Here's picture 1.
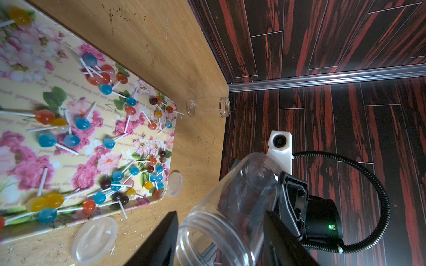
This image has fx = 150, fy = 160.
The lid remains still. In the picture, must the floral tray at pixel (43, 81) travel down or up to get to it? Down.
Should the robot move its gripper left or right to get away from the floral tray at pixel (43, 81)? Right.
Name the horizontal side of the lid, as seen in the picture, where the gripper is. Right.
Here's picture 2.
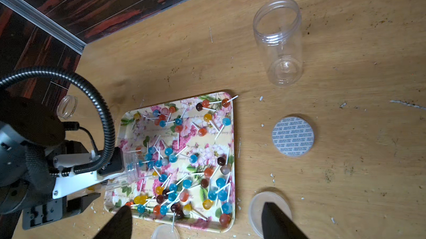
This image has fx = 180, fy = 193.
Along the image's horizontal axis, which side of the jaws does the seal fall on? Right.
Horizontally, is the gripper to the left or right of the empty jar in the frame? Left.
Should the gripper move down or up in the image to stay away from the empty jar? Down.
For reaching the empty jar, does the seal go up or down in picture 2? Up.
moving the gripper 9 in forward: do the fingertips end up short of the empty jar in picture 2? No.
